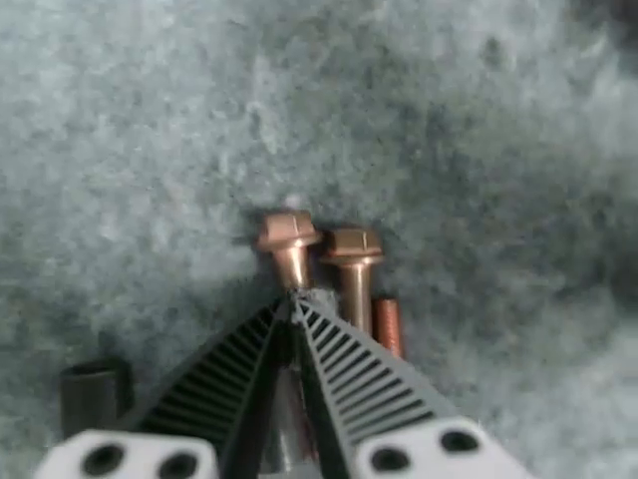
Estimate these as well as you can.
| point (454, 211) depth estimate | 13.0 centimeters. |
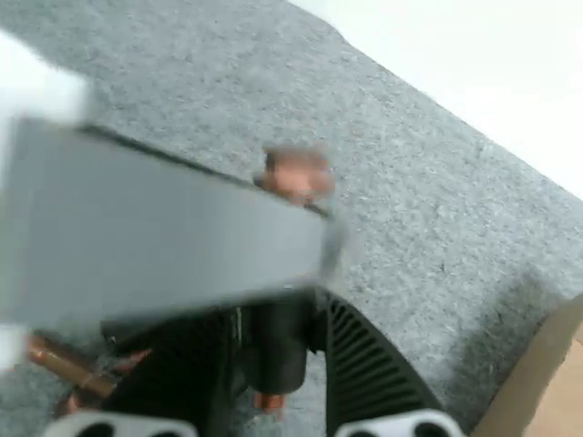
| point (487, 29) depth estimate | 38.6 centimeters. |
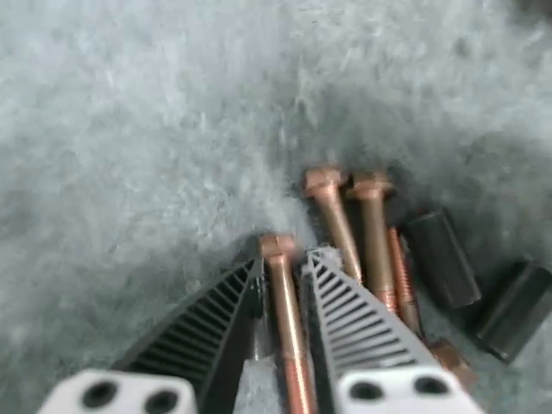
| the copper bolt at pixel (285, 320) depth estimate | 14.1 centimeters. |
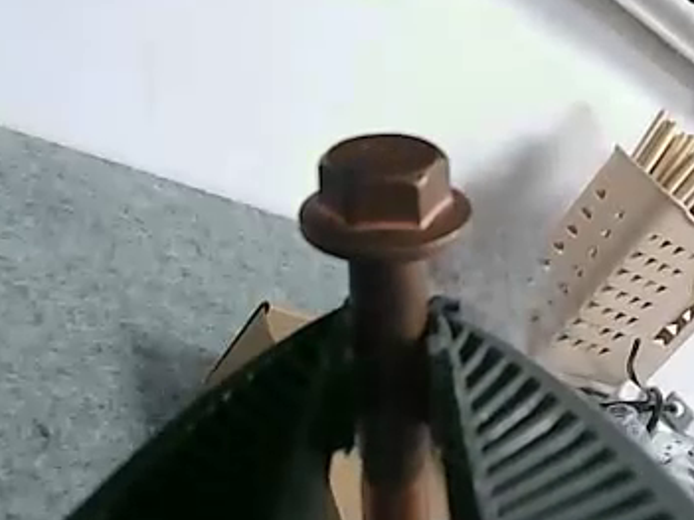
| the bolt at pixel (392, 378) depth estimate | 11.2 centimeters. |
